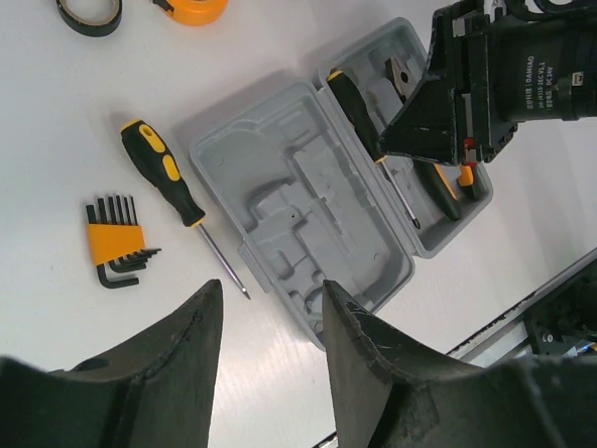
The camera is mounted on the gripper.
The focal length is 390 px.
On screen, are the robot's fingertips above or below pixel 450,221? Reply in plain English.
The robot's fingertips appear below pixel 450,221 in the photo.
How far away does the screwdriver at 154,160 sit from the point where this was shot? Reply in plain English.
I'd estimate 27 cm.
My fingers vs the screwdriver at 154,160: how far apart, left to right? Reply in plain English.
8 cm left, approximately.
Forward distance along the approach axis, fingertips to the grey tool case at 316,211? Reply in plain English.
Roughly 15 cm.
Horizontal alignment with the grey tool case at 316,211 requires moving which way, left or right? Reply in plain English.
The answer is right.
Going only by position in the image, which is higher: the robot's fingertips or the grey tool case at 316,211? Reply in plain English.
The grey tool case at 316,211 is higher in the image.
